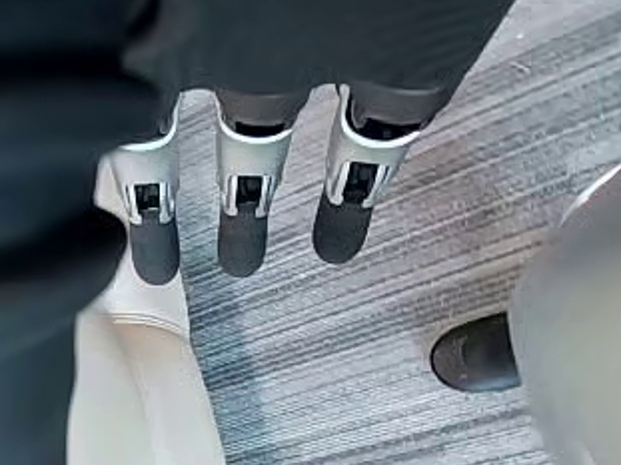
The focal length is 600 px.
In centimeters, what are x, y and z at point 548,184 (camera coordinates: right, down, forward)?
(21.0, -3.9, 60.5)

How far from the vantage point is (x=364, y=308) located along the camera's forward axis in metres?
0.627

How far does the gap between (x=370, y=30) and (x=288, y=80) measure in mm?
14

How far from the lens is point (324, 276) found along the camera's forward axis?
25.37 inches

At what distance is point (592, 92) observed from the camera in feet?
2.012

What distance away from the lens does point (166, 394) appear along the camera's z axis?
49.2 cm

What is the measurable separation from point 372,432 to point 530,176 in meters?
0.281

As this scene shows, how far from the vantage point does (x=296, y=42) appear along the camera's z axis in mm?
84

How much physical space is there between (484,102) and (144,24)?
60.9 centimetres

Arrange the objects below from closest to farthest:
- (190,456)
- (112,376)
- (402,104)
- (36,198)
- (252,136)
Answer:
(36,198) < (402,104) < (252,136) < (112,376) < (190,456)

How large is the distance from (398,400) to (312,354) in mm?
96

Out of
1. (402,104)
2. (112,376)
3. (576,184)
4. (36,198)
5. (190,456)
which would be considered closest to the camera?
(36,198)

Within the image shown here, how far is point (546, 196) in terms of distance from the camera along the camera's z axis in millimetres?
604

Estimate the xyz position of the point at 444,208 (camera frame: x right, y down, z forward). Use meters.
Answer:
(0.126, -0.020, 0.626)

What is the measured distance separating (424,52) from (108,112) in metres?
0.050

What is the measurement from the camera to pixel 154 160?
13.4 cm

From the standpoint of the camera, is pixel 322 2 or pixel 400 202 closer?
pixel 322 2

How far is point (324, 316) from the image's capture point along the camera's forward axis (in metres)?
0.636

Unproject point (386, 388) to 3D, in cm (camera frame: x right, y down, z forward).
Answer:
(7.5, 15.6, 60.6)

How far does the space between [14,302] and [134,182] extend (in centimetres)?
9.1

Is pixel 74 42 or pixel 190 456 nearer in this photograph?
pixel 74 42

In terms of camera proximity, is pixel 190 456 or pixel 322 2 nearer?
pixel 322 2

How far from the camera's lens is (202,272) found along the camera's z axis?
0.682 m
